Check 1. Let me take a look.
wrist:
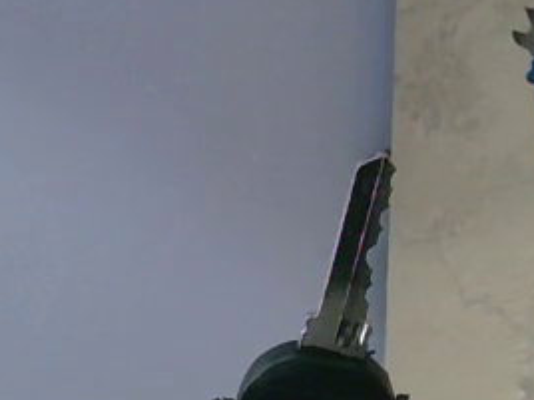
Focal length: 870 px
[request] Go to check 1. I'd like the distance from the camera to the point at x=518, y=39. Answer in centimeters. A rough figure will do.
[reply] 64
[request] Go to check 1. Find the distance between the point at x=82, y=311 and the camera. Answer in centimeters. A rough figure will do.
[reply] 69
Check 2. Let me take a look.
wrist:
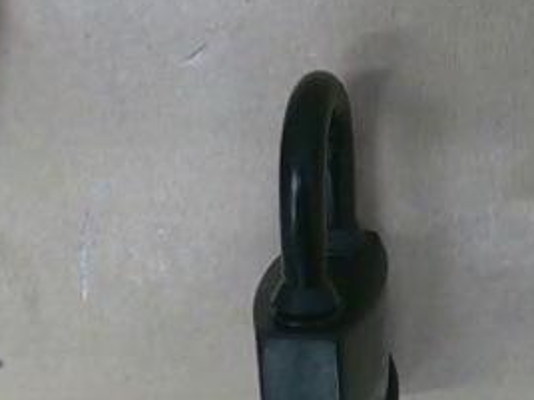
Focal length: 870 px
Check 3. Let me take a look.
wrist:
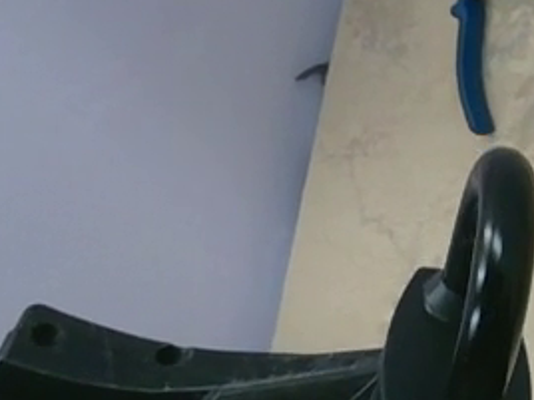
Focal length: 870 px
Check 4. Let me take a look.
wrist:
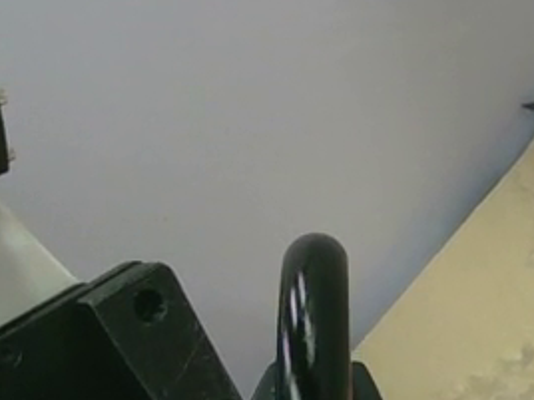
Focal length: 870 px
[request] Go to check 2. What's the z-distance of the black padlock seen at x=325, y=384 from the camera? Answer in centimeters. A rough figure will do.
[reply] 16
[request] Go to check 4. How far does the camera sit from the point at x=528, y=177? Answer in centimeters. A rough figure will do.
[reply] 80
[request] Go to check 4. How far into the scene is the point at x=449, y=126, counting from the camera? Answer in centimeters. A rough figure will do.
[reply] 83
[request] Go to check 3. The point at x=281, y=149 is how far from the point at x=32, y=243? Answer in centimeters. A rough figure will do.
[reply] 25
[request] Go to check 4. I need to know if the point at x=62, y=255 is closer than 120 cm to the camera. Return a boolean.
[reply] true
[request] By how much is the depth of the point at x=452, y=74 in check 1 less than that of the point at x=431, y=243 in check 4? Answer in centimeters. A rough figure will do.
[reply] 13
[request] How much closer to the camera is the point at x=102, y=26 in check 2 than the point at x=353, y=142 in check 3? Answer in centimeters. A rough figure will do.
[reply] 56
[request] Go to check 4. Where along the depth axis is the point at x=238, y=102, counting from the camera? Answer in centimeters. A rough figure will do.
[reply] 76
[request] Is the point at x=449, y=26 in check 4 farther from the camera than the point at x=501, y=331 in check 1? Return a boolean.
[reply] true
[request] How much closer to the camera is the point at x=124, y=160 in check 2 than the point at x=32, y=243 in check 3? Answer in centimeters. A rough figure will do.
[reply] 53
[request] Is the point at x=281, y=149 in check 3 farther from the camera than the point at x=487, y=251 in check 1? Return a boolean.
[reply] true
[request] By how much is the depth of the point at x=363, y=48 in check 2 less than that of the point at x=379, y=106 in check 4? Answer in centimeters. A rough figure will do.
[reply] 62
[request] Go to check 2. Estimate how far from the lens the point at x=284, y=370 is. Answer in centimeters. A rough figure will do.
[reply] 16
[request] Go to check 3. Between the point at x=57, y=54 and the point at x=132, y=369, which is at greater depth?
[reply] point at x=57, y=54
